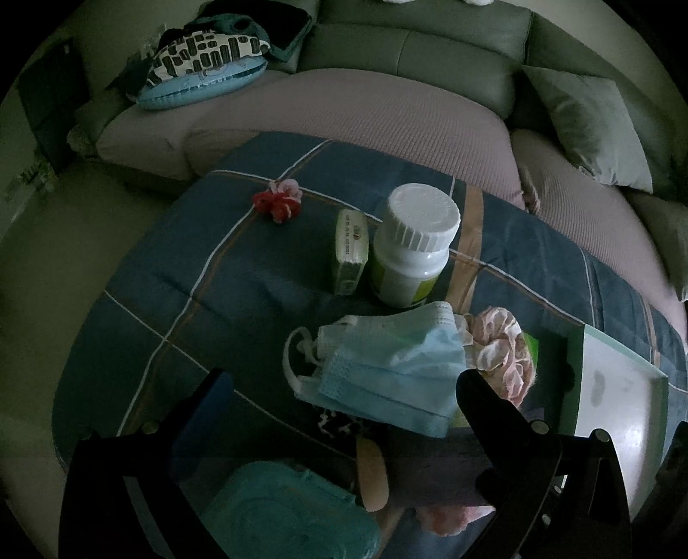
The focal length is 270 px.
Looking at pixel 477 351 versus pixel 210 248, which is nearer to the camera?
pixel 477 351

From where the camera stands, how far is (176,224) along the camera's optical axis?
0.826 ft

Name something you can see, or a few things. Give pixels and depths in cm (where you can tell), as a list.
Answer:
- pale tray (619, 387)
- light blue face mask (387, 366): 13.0 cm
- black-and-white patterned pillow (207, 52)
- scrunchie (499, 344): 14.9 cm
- teal cloth (297, 516): 8.5 cm
- small green box (351, 250): 17.9 cm

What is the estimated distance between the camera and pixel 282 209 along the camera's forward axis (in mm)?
239

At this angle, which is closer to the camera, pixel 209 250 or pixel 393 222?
pixel 393 222

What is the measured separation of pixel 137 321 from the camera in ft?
0.65

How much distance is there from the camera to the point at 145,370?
177 millimetres

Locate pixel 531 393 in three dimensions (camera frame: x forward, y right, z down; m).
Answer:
(0.180, 0.169, 0.088)

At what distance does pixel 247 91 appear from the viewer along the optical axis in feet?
1.72

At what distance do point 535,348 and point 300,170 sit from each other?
0.32 meters

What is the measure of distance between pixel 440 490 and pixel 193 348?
0.685 ft

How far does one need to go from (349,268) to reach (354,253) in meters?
0.01

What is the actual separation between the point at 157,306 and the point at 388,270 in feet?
0.69

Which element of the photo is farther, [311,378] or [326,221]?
[326,221]

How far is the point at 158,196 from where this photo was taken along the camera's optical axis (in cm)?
83.7

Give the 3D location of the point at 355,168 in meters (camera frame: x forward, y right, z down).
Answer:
(0.309, 0.017, -0.161)

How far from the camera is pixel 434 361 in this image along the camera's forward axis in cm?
13.0

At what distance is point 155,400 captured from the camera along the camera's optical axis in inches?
6.55
